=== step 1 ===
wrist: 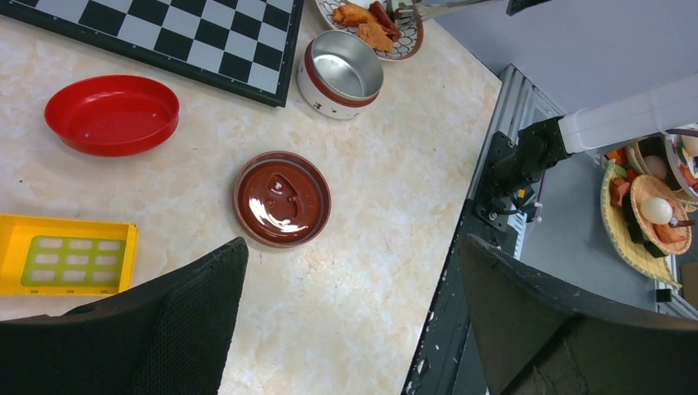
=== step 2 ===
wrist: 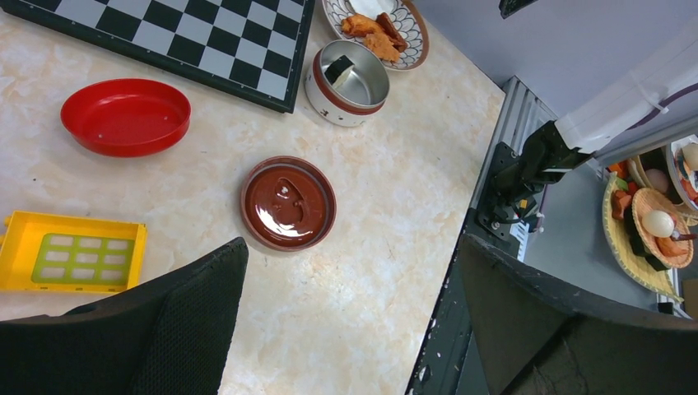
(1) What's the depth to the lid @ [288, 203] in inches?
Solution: 17.1
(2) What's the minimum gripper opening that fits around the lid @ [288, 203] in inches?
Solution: 4.5
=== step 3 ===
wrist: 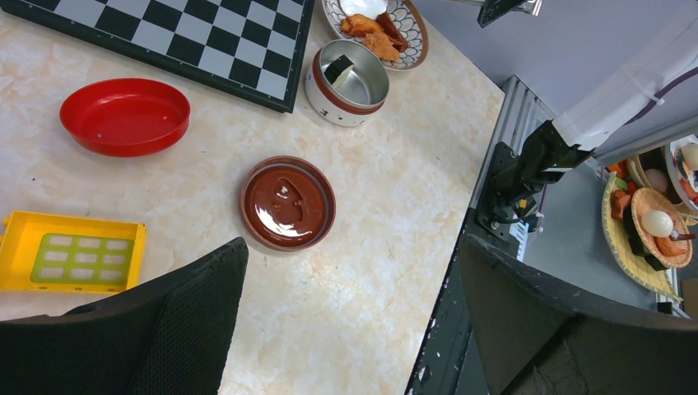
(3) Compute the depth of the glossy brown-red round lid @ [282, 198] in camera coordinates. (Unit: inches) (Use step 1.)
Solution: 16.8
